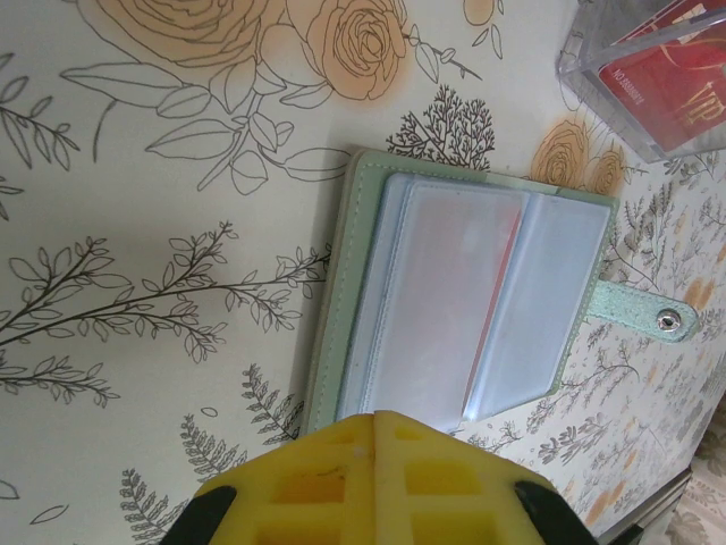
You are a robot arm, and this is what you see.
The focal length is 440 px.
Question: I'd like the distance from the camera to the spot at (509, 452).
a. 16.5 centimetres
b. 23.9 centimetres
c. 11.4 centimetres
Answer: b

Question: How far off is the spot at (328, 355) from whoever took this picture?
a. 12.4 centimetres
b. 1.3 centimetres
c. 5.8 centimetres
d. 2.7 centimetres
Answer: a

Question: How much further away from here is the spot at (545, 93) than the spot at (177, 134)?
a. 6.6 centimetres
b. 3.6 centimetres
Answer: a

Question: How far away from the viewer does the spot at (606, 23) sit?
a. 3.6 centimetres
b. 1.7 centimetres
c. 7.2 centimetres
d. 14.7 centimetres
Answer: d

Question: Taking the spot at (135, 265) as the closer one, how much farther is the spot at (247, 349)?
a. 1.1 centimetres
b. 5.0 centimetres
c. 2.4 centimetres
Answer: c

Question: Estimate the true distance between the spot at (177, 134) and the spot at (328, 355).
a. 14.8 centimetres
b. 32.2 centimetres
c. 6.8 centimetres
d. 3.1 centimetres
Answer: c

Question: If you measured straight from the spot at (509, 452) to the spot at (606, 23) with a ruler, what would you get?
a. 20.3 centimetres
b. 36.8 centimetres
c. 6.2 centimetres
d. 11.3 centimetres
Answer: a

